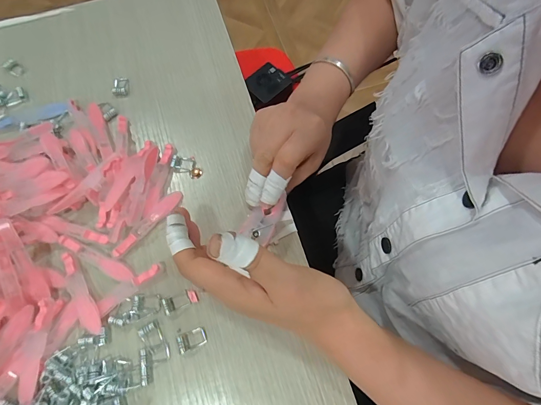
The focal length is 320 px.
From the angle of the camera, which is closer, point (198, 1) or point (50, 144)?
point (50, 144)

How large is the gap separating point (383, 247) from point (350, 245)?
0.101 metres

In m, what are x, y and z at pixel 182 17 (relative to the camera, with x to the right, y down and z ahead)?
(-0.111, -0.234, 0.399)

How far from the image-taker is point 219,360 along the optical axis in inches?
10.05

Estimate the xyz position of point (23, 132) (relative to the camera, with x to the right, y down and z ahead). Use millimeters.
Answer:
(-250, -71, 321)

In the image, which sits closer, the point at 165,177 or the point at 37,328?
the point at 37,328

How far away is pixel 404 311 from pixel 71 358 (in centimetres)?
28.7

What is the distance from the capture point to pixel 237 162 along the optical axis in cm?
31.1

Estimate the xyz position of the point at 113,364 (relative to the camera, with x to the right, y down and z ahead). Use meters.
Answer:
(-0.125, 0.129, 0.252)

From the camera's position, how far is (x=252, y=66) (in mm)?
737

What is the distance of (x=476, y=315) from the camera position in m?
0.193

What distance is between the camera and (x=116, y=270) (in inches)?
10.80

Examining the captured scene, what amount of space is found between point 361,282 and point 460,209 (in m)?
0.168

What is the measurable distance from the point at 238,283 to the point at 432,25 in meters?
0.231

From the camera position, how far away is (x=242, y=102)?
33.5 cm

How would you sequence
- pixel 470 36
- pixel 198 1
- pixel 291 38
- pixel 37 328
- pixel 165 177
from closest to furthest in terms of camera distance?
pixel 470 36 → pixel 37 328 → pixel 165 177 → pixel 198 1 → pixel 291 38

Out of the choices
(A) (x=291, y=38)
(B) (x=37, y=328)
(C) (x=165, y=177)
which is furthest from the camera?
(A) (x=291, y=38)

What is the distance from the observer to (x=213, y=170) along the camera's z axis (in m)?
0.309

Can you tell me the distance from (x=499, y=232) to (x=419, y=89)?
10.9 cm

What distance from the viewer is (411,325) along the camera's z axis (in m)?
0.301

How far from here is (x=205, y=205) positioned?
29.6cm

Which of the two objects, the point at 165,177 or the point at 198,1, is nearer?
the point at 165,177

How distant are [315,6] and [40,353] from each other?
1.618m
